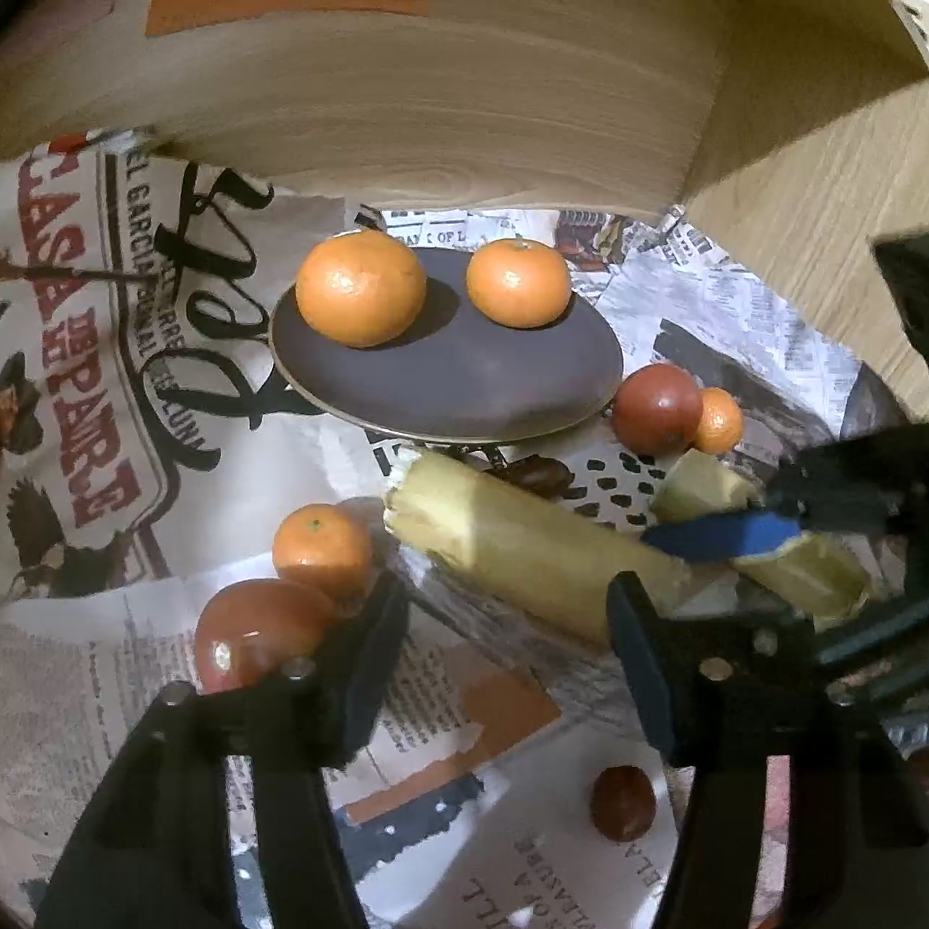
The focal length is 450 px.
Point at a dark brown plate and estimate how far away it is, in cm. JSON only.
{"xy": [459, 378], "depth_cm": 22.3}
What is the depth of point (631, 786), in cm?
10.3
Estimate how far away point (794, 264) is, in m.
0.325
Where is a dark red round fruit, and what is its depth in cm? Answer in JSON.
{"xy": [656, 407], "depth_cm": 19.8}
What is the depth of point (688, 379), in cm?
20.6
